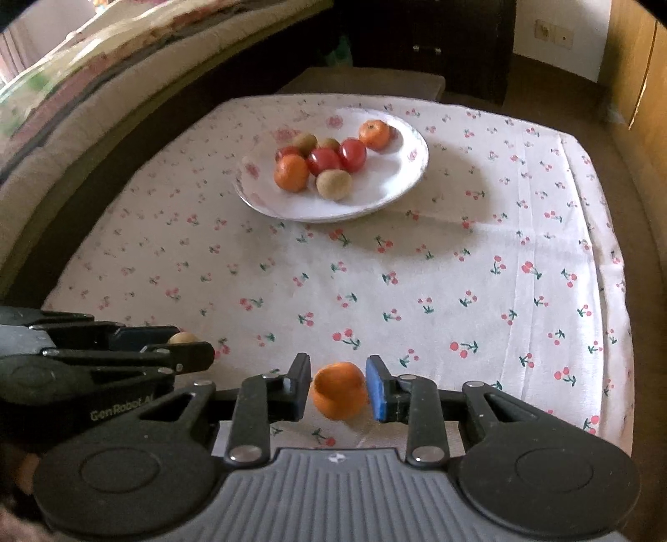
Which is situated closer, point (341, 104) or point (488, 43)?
point (341, 104)

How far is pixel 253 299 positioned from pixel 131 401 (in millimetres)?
146

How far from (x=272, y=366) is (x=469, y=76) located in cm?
106.8

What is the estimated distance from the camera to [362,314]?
0.724 feet

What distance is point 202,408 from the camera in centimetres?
7.3

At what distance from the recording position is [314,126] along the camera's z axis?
0.326m

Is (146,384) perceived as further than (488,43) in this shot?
No

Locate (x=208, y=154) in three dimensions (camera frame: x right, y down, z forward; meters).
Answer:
(-0.173, -0.182, 0.366)

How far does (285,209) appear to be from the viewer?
0.887 ft

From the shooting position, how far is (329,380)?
13.6cm

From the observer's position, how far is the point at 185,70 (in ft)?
1.264

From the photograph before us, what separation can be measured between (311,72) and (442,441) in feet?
2.120

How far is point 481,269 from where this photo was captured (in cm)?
22.4

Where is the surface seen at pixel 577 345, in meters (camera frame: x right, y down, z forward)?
(0.178, 0.042, 0.176)

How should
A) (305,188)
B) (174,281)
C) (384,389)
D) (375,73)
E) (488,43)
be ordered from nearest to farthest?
(384,389) < (174,281) < (305,188) < (375,73) < (488,43)

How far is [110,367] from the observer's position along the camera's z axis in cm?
10.2

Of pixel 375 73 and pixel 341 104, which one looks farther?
pixel 375 73

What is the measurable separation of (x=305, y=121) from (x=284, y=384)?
31.7 cm

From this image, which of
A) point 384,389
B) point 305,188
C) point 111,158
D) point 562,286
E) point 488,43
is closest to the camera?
point 384,389

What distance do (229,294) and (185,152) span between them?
27.6 centimetres

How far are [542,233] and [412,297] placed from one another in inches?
5.53

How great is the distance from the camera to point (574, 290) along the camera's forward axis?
197 millimetres

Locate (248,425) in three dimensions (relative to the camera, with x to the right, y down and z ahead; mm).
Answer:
(-21, 33, 68)
